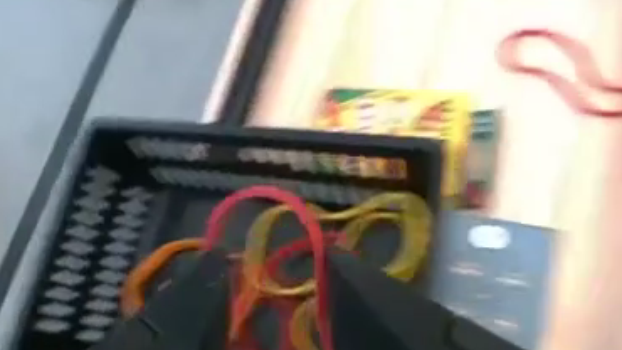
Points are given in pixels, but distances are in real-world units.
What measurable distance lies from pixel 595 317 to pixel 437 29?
22.0cm

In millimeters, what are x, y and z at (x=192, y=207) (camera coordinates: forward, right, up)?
(257, -57, -16)

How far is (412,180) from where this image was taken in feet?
0.66

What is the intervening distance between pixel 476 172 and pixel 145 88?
1.38 m

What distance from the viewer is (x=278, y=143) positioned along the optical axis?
0.673 ft

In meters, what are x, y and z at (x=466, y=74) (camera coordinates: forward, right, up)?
(0.404, 0.107, 0.070)

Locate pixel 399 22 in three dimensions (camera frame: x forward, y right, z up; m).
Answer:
(0.434, 0.066, 0.117)

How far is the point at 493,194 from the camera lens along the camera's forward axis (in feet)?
1.21

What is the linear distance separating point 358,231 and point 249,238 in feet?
0.16

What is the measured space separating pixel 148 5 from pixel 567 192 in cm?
161.3

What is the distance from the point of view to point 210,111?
1.419 feet

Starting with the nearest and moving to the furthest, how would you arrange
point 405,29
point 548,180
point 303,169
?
1. point 303,169
2. point 548,180
3. point 405,29

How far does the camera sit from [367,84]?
1.383 ft

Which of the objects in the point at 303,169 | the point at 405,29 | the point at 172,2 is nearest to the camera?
the point at 303,169

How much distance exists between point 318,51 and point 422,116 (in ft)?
0.39

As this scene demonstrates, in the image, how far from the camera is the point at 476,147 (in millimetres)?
381

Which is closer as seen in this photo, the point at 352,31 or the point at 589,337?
the point at 589,337

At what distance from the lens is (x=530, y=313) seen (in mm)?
211

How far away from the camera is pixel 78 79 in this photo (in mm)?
1679

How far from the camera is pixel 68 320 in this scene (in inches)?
8.74

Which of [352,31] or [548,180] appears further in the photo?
[352,31]

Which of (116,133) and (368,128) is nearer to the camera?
(116,133)

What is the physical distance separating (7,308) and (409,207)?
5.072 ft
